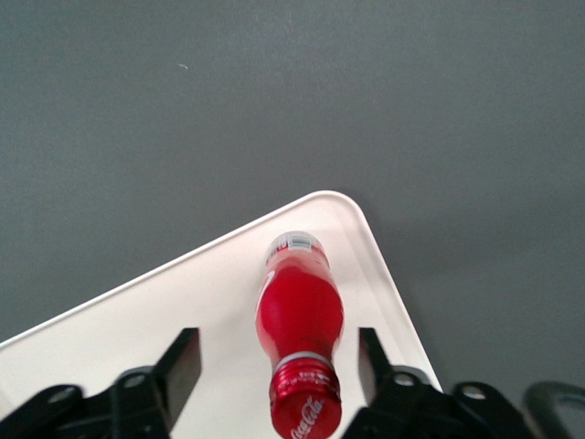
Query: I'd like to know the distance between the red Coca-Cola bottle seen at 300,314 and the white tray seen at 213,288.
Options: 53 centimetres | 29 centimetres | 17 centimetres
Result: 17 centimetres
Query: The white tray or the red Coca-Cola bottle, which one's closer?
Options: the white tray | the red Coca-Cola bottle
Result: the red Coca-Cola bottle
